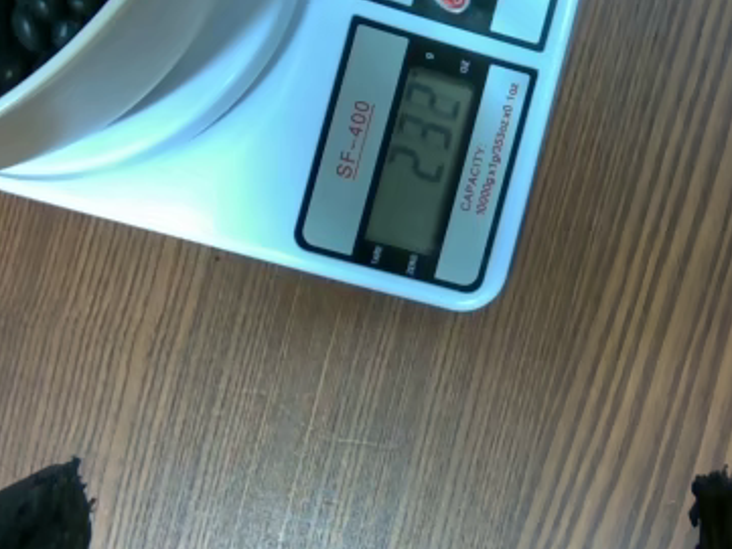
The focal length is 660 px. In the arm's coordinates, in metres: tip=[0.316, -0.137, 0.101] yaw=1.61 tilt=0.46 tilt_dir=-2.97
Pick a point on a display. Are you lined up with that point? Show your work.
Display: pixel (414, 189)
Spot straight below the gripper: (429, 381)
Offset right in the image ≈ -0.004 m
Offset up in the image ≈ 0.057 m
Image right, in the arm's axes = (cos(yaw), sin(yaw)) = (cos(1.61), sin(1.61)) = (-0.039, 0.999)
Image up, in the arm's axes = (-sin(yaw), cos(yaw)) = (-0.999, -0.039)
Move = offset right · image right + offset up · image up = -0.004 · (-0.039, 0.999) + 0.057 · (-0.999, -0.039) = (-0.057, -0.006) m
New position = tip + move = (0.316, -0.137) + (-0.057, -0.006) = (0.259, -0.143) m
Distance to move = √((-0.057)² + (-0.006)²) = 0.057 m
Lined up (within 0.02 m)? 0.057 ≥ 0.02, so no
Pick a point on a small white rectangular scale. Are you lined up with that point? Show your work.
Small white rectangular scale: pixel (355, 179)
Spot straight below the gripper: (429, 381)
Offset right in the image ≈ -0.020 m
Offset up in the image ≈ 0.060 m
Image right, in the arm's axes = (cos(yaw), sin(yaw)) = (cos(1.61), sin(1.61)) = (-0.039, 0.999)
Image up, in the arm's axes = (-sin(yaw), cos(yaw)) = (-0.999, -0.039)
Move = offset right · image right + offset up · image up = -0.020 · (-0.039, 0.999) + 0.060 · (-0.999, -0.039) = (-0.059, -0.022) m
New position = tip + move = (0.316, -0.137) + (-0.059, -0.022) = (0.257, -0.159) m
Distance to move = √((-0.059)² + (-0.022)²) = 0.063 m
Lined up (within 0.02 m)? 0.063 ≥ 0.02, so no
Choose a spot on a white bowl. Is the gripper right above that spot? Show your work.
White bowl: pixel (116, 59)
Spot straight below the gripper: (429, 381)
Offset right in the image ≈ -0.052 m
Offset up in the image ≈ 0.071 m
Image right, in the arm's axes = (cos(yaw), sin(yaw)) = (cos(1.61), sin(1.61)) = (-0.039, 0.999)
Image up, in the arm's axes = (-sin(yaw), cos(yaw)) = (-0.999, -0.039)
Move = offset right · image right + offset up · image up = -0.052 · (-0.039, 0.999) + 0.071 · (-0.999, -0.039) = (-0.069, -0.055) m
New position = tip + move = (0.316, -0.137) + (-0.069, -0.055) = (0.247, -0.192) m
Distance to move = √((-0.069)² + (-0.055)²) = 0.088 m
Lined up (within 0.02 m)? 0.088 ≥ 0.02, so no
